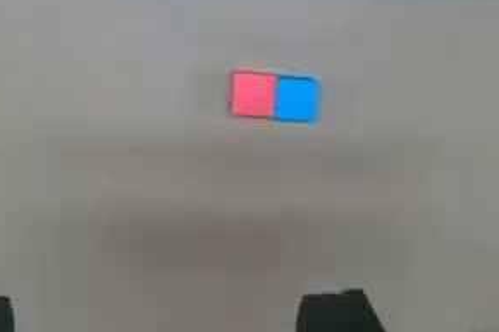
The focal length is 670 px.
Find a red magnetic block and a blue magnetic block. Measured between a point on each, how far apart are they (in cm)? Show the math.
Red magnetic block: at (253, 88), depth ≈ 55.0 cm
Blue magnetic block: at (298, 92), depth ≈ 55.0 cm
Gap in the image plane ≈ 3.7 cm
Depth gap = 55.0 - 55.0 = 0.0 cm
Total distance = sqrt(gap in the image plane^2 + depth gap^2) = sqrt(3.7^2 + 0.0^2) = 3.7 cm
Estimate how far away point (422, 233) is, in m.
0.601
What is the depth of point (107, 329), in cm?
61.1
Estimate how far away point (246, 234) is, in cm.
60.1
